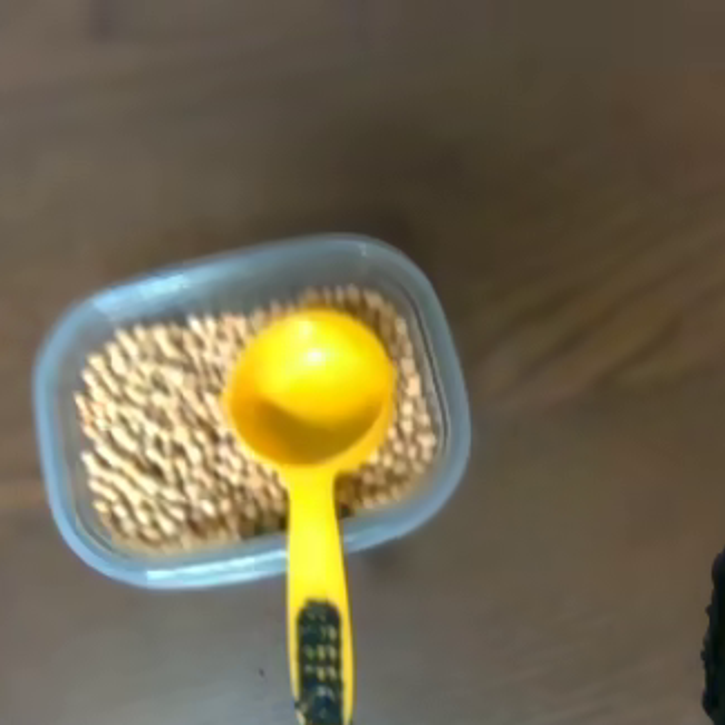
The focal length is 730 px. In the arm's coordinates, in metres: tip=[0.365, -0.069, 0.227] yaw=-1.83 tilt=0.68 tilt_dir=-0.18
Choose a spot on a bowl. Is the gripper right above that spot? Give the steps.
Bowl: pixel (239, 279)
Going straight down, the gripper lands at: (347, 614)
Error right in the image ≈ -0.044 m
Error up in the image ≈ 0.126 m
Image right, in the arm's axes = (cos(yaw), sin(yaw)) = (cos(-1.83), sin(-1.83)) = (-0.256, -0.967)
Image up, in the arm's axes = (-sin(yaw), cos(yaw)) = (0.967, -0.256)
Move = error right · image right + error up · image up = -0.044 · (-0.256, -0.967) + 0.126 · (0.967, -0.256) = (0.133, 0.010) m
Target = tip + move = (0.365, -0.069) + (0.133, 0.010) = (0.498, -0.059) m
Length of the move = √(0.133² + 0.010²) = 0.133 m
Lined up (within 0.02 m)? 0.133 ≥ 0.02, so no
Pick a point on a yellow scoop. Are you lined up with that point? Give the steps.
Yellow scoop: pixel (308, 400)
Going straight down, the gripper lands at: (347, 614)
Error right in the image ≈ -0.016 m
Error up in the image ≈ 0.081 m
Image right, in the arm's axes = (cos(yaw), sin(yaw)) = (cos(-1.83), sin(-1.83)) = (-0.256, -0.967)
Image up, in the arm's axes = (-sin(yaw), cos(yaw)) = (0.967, -0.256)
Move = error right · image right + error up · image up = -0.016 · (-0.256, -0.967) + 0.081 · (0.967, -0.256) = (0.082, -0.005) m
Target = tip + move = (0.365, -0.069) + (0.082, -0.005) = (0.447, -0.074) m
Length of the move = √(0.082² + (-0.005)²) = 0.082 m
Lined up (within 0.02 m)? 0.082 ≥ 0.02, so no
